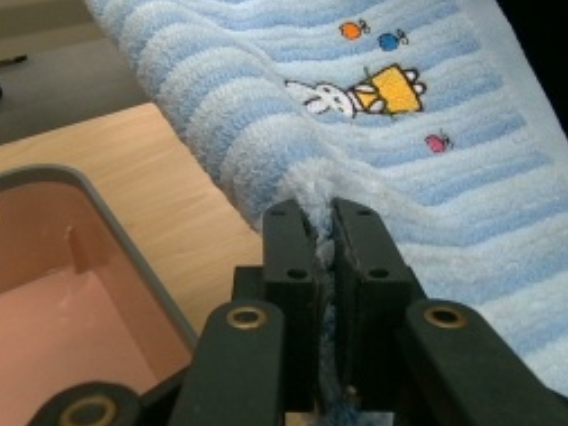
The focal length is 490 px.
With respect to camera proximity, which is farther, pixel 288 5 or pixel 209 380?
pixel 288 5

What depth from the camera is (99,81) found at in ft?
6.018

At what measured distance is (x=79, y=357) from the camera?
0.970 ft

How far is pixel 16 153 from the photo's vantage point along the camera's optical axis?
18.40 inches

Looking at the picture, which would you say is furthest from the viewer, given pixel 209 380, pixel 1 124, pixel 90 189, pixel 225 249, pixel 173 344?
pixel 1 124

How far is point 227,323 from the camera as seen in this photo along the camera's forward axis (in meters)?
0.067

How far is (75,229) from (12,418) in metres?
0.121

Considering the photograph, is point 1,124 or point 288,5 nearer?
point 288,5

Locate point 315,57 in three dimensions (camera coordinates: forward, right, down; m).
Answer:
(0.192, 0.012, -0.062)

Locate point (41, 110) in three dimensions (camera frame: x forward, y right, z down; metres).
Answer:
(1.647, -0.841, -0.355)

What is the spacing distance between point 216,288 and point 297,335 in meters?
0.274

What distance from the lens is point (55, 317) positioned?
318mm

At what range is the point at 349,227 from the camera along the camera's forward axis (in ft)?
0.305

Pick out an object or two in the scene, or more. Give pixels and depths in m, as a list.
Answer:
- small white rabbit [335,102]: 0.183 m

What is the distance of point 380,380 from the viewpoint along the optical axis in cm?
8.1

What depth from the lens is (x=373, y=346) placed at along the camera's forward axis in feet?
0.260

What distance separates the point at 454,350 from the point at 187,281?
0.304 meters

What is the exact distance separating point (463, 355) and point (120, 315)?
29.4 centimetres
